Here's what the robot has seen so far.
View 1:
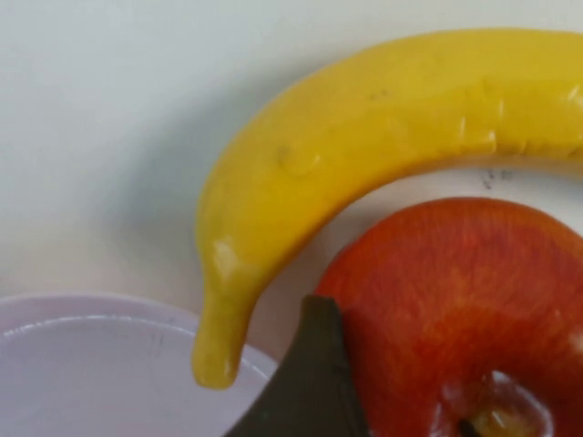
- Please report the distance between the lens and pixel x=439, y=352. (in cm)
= 10.1
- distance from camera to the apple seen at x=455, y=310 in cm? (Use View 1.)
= 10.1
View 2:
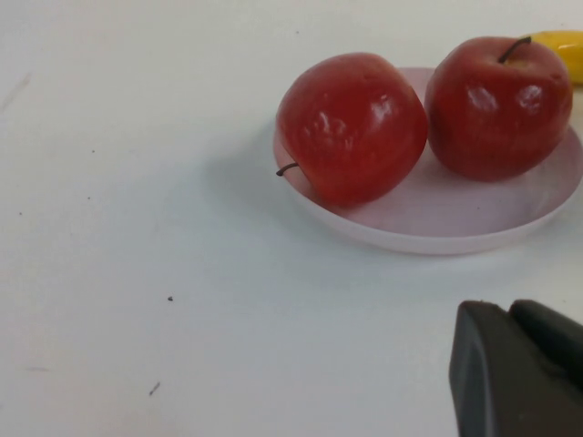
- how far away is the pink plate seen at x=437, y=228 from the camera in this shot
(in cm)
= 30.8
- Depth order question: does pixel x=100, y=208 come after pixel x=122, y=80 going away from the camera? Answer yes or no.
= no
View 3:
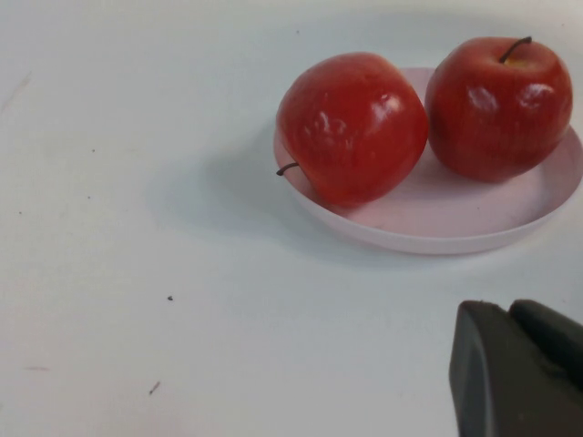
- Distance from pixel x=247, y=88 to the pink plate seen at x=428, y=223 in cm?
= 20.6
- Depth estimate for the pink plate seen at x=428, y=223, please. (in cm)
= 31.1
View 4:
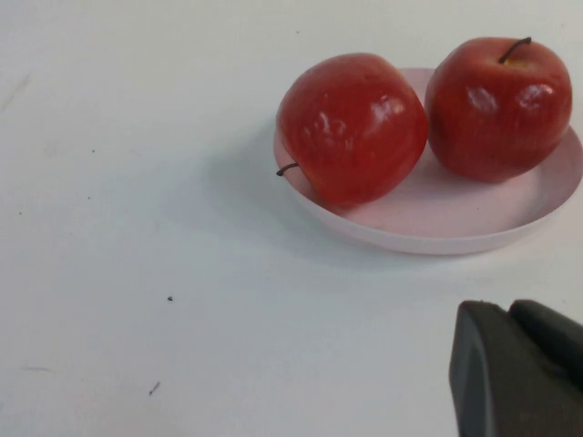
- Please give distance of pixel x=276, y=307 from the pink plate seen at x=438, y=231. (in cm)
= 10.1
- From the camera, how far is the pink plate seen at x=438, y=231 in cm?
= 30.7
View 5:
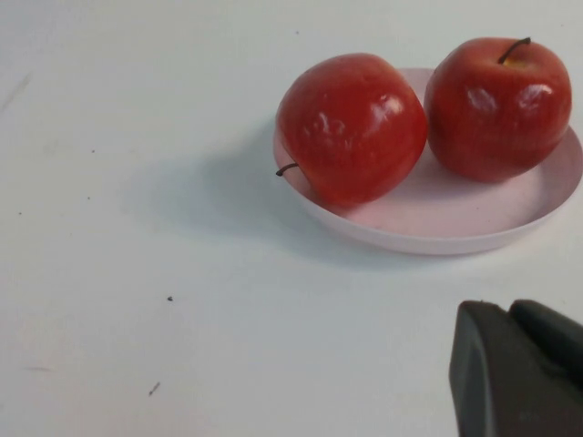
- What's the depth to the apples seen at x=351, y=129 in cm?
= 26.5
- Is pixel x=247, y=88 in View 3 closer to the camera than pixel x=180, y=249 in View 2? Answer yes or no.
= no
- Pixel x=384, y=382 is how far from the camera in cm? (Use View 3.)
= 24.2
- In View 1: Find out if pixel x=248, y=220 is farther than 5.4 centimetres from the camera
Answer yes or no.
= yes
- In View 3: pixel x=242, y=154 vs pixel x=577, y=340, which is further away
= pixel x=242, y=154
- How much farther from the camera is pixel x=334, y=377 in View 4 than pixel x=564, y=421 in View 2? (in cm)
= 17.9
